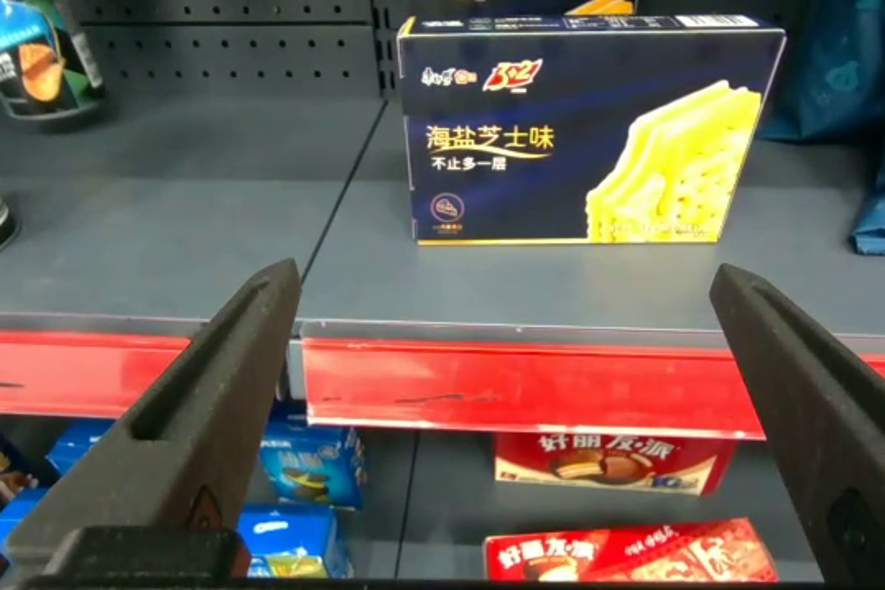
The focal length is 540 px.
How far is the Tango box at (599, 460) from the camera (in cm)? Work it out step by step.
True size ≈ 25.6 cm
Opposite edges: (496, 455), (726, 468)
Size in pixels = √((726 - 496)² + (468 - 455)²) = 230 px
Distance from the camera = focal length × true size / size in pixels = 540 × 25.6 / 230 = 60.1 cm
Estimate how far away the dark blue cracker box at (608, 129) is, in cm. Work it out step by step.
True size ≈ 17.1 cm
Opposite edges: (406, 131), (754, 128)
Size in pixels = √((754 - 406)² + (131 - 128)²) = 348 px
Distance from the camera = focal length × true size / size in pixels = 540 × 17.1 / 348 = 26.5 cm
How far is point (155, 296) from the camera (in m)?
0.26
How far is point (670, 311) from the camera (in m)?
0.25
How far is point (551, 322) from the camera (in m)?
0.24
